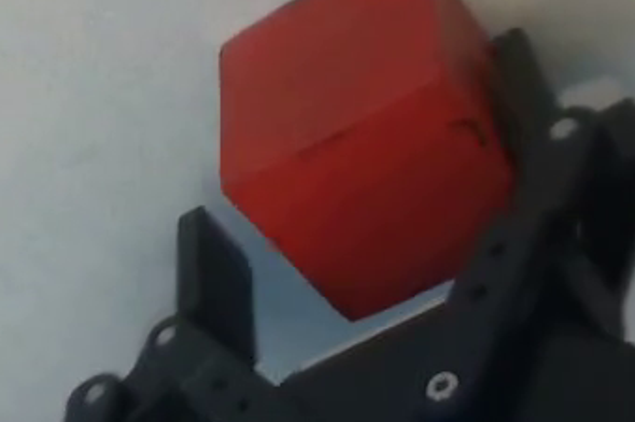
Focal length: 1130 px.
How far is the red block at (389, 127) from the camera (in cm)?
21.9
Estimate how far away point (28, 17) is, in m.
0.248
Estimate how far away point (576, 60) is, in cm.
25.4
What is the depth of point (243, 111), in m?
0.230
